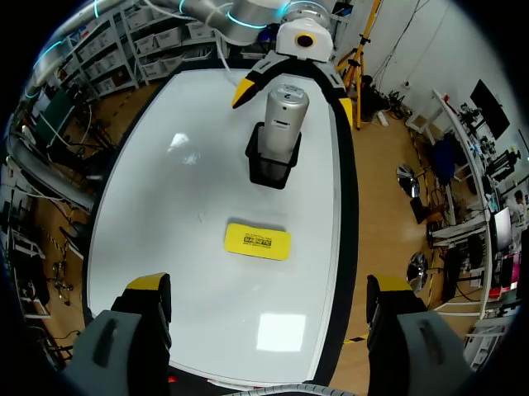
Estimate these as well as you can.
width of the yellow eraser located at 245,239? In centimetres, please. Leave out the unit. 4.7
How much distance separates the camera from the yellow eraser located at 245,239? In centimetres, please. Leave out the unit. 28.3
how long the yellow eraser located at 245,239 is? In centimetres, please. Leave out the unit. 10.8
